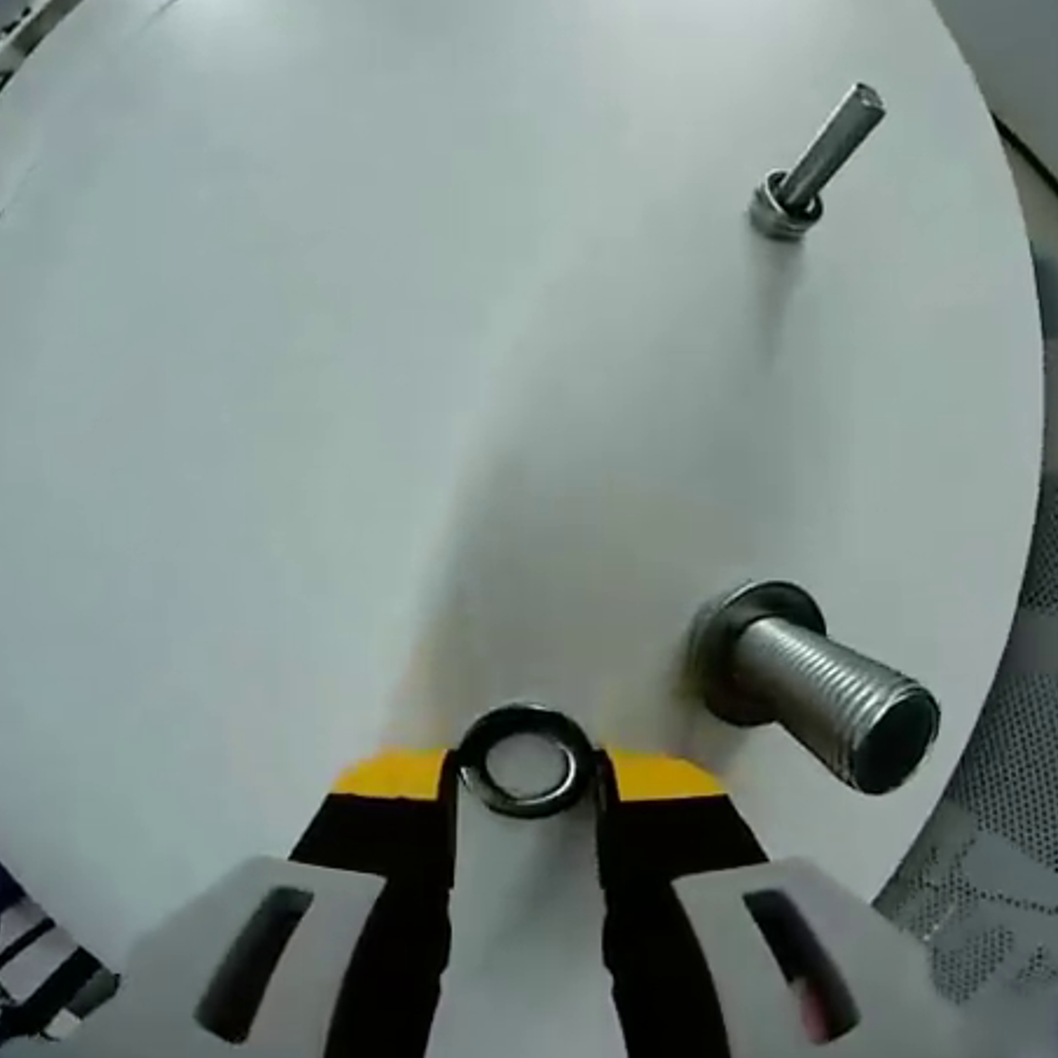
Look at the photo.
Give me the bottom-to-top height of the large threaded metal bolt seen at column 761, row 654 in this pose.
6.9 centimetres
